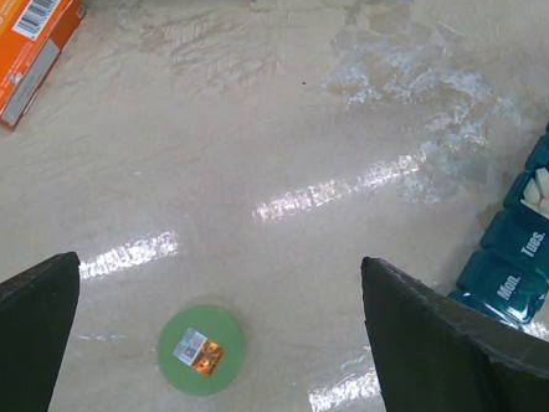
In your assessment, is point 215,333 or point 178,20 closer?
point 215,333

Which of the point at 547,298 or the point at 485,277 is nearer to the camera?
the point at 485,277

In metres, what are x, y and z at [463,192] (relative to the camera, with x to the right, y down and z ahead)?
(0.117, -0.008, 0.307)

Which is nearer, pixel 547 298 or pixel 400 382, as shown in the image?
pixel 400 382

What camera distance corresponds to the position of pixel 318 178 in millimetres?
307

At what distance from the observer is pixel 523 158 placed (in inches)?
12.23

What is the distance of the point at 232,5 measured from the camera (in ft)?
1.063

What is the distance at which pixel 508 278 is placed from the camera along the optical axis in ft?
0.903

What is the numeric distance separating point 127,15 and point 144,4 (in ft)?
0.047

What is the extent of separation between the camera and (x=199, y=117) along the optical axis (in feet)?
1.022

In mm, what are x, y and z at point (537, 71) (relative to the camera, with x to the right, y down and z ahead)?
(170, -88, 319)

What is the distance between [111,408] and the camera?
11.17 inches

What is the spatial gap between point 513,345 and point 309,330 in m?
0.214

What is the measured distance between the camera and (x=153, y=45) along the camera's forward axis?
319 mm

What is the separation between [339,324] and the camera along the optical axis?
0.294 metres

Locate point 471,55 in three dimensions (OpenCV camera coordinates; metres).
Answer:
(0.129, -0.099, 0.321)

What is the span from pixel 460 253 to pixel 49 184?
0.261 metres

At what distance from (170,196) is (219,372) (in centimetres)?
11.0

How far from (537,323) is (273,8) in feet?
0.845

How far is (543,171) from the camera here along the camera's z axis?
28.5 centimetres

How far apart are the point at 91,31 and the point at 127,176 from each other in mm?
107

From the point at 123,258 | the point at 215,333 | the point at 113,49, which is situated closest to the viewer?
the point at 215,333

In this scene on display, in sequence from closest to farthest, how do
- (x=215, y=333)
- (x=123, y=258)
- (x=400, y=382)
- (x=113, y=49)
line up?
(x=400, y=382), (x=215, y=333), (x=123, y=258), (x=113, y=49)
